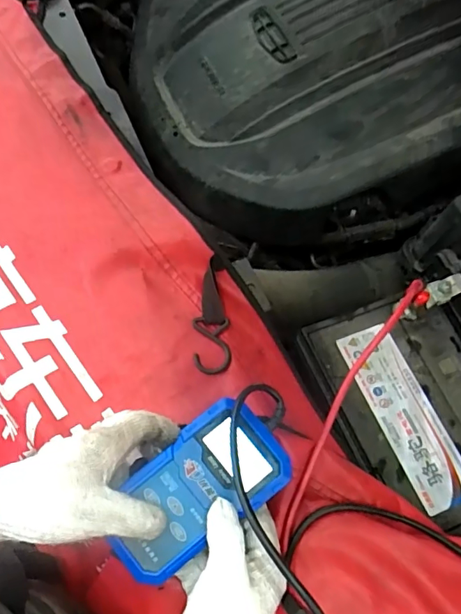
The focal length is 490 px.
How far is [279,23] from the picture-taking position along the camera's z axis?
2.584 ft

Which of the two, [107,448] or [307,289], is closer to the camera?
[107,448]

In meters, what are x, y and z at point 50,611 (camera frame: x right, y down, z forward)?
(-0.154, 0.260, 0.372)

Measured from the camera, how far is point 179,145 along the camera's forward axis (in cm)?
77.3

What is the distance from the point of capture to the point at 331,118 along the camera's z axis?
72.0 centimetres

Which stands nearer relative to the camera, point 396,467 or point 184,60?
point 396,467

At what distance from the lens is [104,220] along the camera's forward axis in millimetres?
491

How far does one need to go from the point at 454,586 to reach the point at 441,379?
228mm

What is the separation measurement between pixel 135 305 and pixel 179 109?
443 millimetres

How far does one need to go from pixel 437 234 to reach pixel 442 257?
0.275 feet

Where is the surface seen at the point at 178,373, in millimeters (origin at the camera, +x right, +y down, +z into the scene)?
(-47, 62, 428)

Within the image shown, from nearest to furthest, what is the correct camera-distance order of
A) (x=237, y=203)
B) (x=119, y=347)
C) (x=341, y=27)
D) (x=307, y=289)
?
1. (x=119, y=347)
2. (x=307, y=289)
3. (x=237, y=203)
4. (x=341, y=27)

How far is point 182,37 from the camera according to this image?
84.8 cm

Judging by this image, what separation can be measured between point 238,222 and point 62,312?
32.7cm

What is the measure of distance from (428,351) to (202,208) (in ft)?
1.252

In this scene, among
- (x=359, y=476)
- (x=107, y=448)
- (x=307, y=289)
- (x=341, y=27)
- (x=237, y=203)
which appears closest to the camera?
(x=107, y=448)

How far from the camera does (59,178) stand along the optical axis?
20.84 inches

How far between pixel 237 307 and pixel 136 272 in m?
0.103

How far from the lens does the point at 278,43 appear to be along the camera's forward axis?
30.47 inches

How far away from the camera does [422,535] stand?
0.373m

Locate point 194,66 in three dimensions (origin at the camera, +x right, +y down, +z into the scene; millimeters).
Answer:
(-59, -361, 810)

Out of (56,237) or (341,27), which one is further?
(341,27)

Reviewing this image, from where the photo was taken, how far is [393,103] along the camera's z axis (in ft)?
2.363
